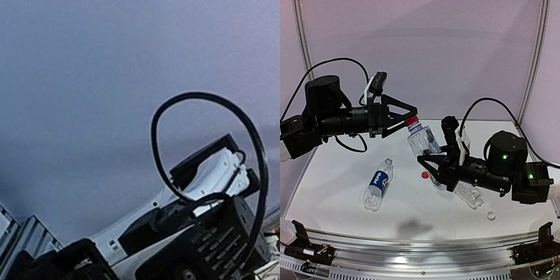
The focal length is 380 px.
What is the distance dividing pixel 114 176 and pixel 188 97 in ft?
0.699

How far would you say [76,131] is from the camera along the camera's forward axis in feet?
2.431

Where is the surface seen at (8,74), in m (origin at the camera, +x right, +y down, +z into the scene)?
(-0.255, -0.128, 0.710)

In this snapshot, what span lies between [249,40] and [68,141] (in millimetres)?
396

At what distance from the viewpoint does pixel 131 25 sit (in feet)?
2.212

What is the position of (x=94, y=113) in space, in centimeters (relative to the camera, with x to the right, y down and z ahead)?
(-8.6, -5.0, 72.9)

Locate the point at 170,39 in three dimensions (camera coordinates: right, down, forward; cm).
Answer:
(6.0, -17.9, 68.1)

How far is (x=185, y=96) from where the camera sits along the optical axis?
70.2 centimetres

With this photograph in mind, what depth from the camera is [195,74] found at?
27.51 inches

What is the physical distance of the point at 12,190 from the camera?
2.586 ft

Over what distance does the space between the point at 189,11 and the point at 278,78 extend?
0.678 ft

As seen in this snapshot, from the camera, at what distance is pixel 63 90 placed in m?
0.716

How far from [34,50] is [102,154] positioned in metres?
0.240

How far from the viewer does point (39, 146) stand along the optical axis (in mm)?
754

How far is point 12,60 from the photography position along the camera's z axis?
700 mm

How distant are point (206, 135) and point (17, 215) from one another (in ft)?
1.439

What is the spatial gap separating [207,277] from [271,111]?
586 mm

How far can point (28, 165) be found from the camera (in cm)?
76.8
